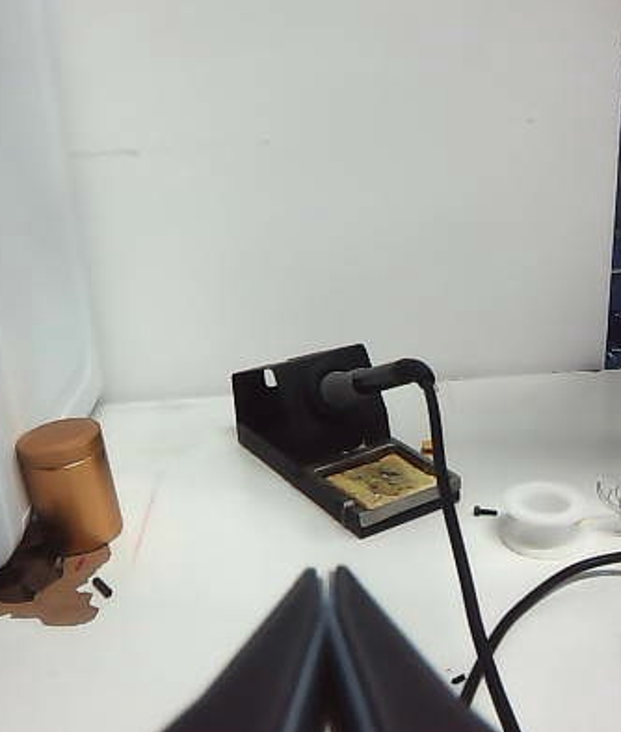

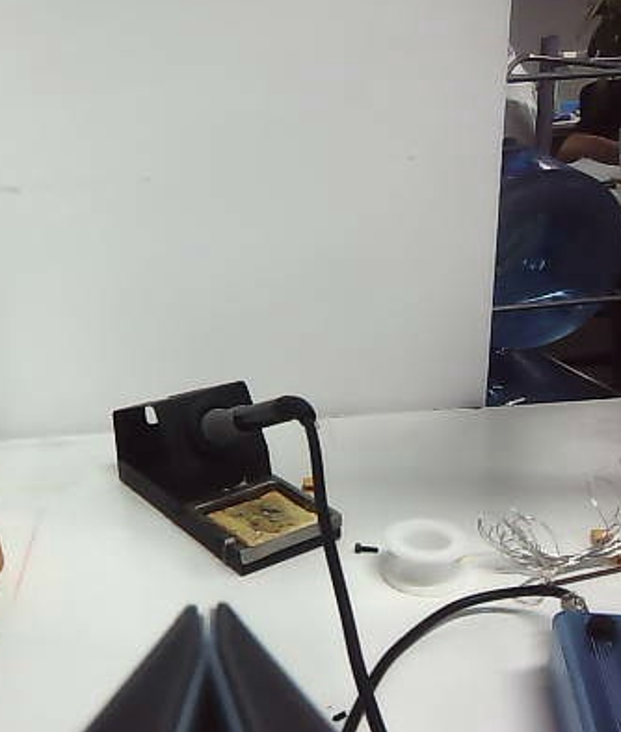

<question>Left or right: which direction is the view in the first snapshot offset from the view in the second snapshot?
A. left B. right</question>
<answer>A. left</answer>
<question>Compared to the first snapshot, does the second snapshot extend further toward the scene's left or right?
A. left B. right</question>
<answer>B. right</answer>
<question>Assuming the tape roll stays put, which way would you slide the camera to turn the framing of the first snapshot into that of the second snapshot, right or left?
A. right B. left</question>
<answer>A. right</answer>
